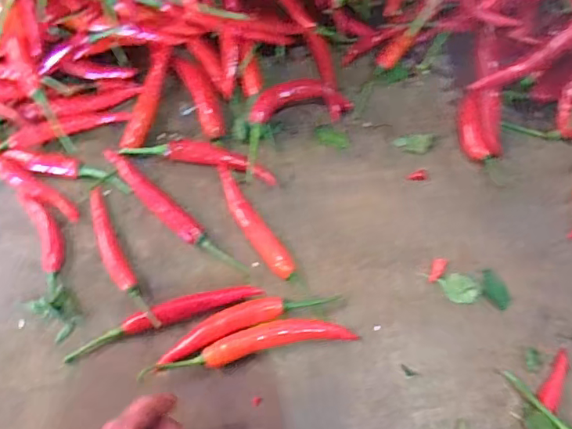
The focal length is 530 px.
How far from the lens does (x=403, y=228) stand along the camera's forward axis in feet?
1.613

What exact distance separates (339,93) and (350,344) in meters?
0.242

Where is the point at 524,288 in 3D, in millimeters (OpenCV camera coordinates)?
(217, 67, 477)

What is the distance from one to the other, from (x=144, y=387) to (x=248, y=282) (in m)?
0.127

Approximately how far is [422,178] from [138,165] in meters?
0.275

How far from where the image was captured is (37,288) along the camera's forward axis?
0.492 metres

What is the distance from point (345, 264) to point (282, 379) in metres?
0.117

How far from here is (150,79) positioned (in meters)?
0.523

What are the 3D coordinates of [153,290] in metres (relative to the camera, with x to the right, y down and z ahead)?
(-0.123, 0.071, 0.487)

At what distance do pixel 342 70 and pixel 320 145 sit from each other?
0.084 meters

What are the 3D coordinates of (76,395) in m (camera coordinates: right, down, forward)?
(-0.187, 0.162, 0.469)

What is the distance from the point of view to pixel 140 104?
0.518m

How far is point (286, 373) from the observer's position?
0.463 m

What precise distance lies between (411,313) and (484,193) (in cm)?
13.5

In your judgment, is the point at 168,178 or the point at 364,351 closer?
the point at 364,351

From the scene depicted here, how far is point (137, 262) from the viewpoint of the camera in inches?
19.41

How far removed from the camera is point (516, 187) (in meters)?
0.499

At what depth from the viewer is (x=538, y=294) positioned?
47.7 cm

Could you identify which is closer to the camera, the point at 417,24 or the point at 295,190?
the point at 417,24

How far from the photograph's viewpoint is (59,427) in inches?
18.17
